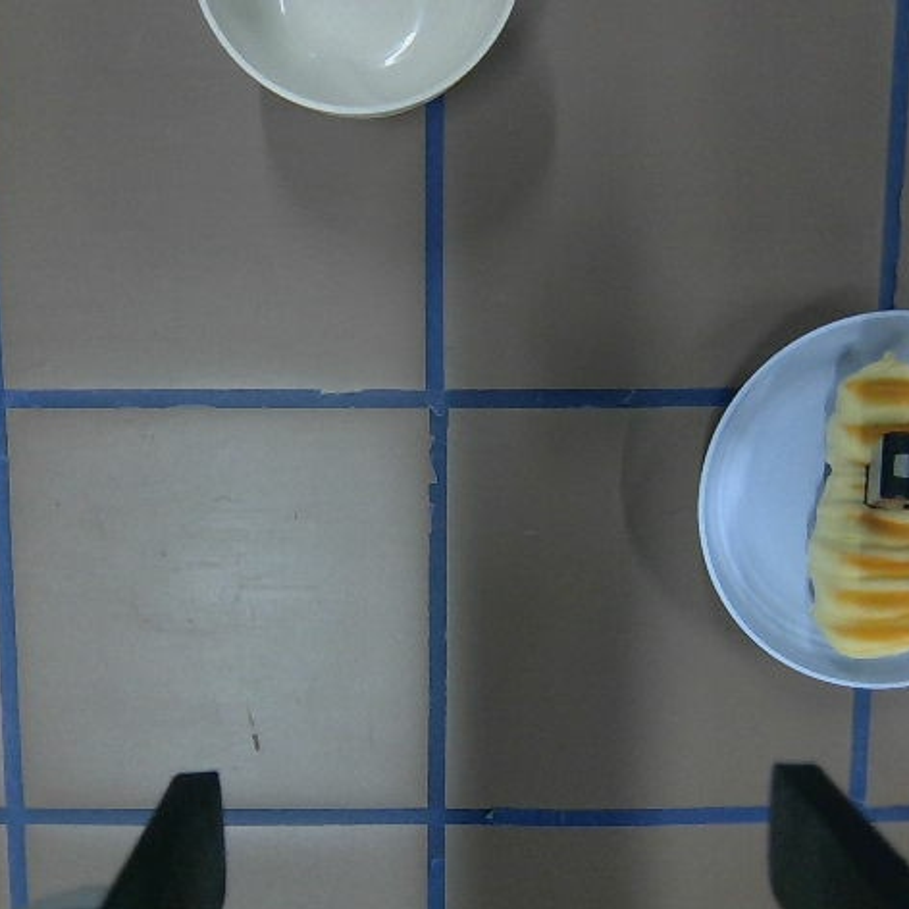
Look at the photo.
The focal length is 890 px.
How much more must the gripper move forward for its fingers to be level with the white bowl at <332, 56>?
Something like 0.321 m.
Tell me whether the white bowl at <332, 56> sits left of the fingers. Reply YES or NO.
YES
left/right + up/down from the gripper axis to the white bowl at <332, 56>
Shift 0.060 m left and 0.231 m up.
